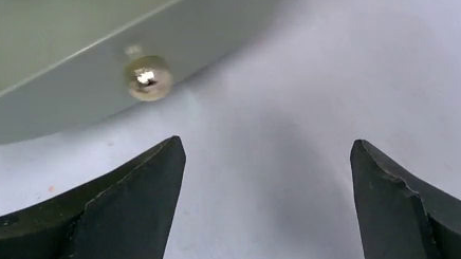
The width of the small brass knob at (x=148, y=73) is 2.2 cm.
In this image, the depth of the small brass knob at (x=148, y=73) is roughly 20.4 cm.
